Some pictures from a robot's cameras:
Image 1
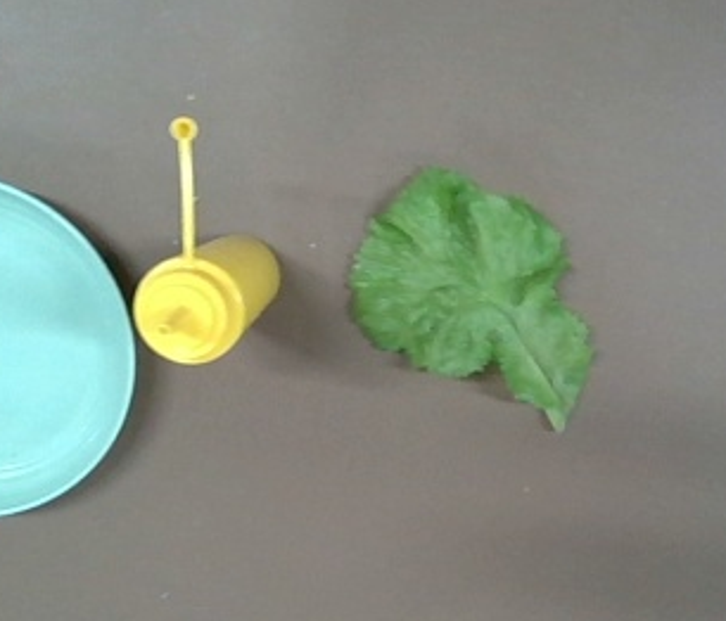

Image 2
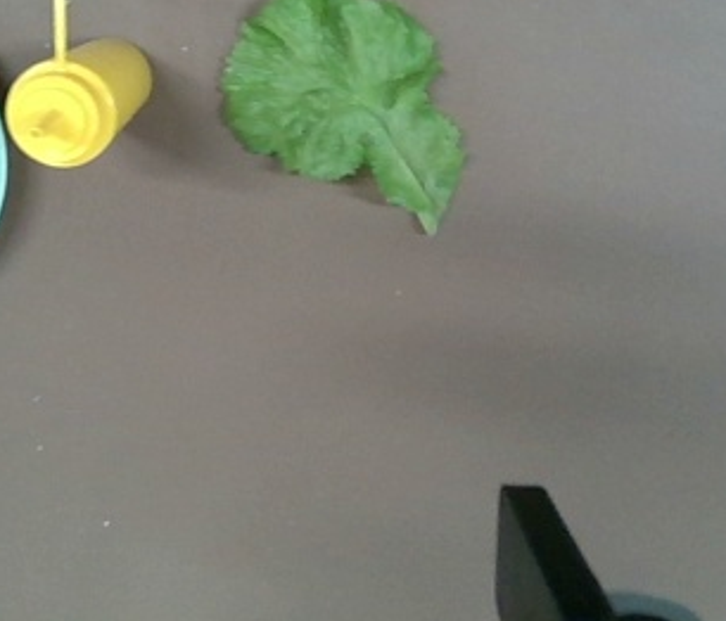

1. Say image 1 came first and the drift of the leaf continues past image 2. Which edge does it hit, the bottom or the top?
the top
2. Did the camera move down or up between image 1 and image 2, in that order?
down
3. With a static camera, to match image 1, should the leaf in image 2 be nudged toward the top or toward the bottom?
toward the bottom
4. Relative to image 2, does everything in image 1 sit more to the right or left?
right
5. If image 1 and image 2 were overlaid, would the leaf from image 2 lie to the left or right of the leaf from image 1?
left
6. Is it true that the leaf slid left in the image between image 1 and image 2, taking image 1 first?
yes
